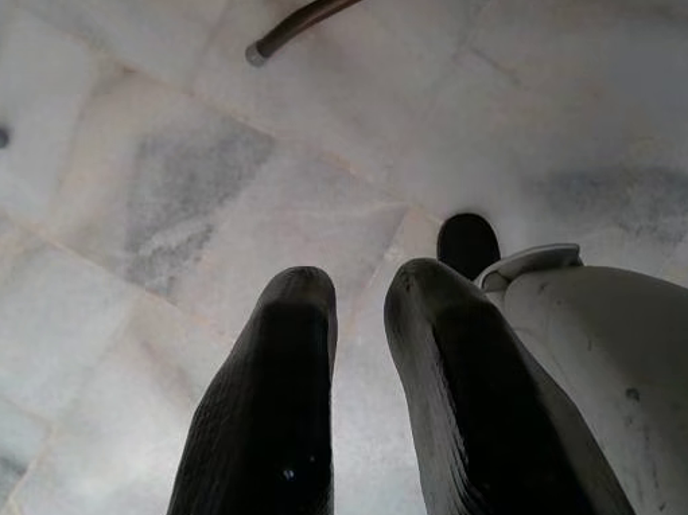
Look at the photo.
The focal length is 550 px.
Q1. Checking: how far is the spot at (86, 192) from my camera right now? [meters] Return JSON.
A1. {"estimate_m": 0.698}

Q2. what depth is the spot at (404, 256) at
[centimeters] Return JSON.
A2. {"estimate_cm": 65.0}

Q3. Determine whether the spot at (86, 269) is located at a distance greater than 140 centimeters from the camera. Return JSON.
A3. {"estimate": false}

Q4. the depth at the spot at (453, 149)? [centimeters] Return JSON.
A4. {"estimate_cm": 63.5}

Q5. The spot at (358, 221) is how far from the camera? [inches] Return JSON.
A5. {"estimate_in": 25.8}

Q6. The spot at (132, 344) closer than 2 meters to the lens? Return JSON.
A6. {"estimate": true}

